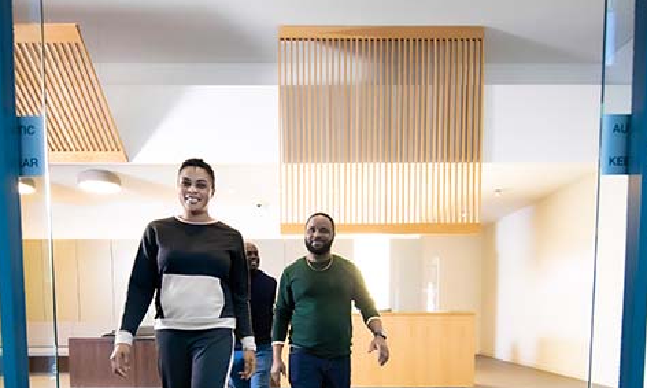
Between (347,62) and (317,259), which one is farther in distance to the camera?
(347,62)

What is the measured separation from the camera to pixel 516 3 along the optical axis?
4651mm

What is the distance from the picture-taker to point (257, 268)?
9.50 feet

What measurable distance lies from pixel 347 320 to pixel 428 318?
2.95 meters

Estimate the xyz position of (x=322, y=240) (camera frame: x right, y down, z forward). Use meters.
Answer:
(-0.01, 0.26, 2.20)

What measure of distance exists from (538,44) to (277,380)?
16.5 ft

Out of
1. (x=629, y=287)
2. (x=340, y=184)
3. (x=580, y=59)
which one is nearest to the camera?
(x=629, y=287)

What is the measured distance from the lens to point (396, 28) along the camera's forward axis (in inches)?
185

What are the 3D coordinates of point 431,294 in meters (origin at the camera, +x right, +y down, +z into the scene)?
(1.71, 1.64, 6.60)

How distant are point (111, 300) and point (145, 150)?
8.91 ft

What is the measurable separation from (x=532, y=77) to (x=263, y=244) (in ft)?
13.9

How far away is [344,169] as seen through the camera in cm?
464

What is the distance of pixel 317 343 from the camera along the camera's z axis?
2.06 meters

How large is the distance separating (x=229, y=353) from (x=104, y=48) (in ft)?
14.8

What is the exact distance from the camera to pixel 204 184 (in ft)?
5.81

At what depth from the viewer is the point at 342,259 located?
2.31m

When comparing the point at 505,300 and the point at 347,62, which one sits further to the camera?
the point at 505,300

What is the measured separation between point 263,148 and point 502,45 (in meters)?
3.15

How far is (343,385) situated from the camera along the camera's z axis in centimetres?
211

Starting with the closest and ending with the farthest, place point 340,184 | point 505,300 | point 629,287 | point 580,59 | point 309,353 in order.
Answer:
point 629,287 < point 309,353 < point 340,184 < point 580,59 < point 505,300

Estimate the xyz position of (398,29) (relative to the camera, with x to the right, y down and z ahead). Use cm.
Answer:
(78, -174, 471)

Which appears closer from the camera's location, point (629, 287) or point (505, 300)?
point (629, 287)

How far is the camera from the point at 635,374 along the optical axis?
139 cm
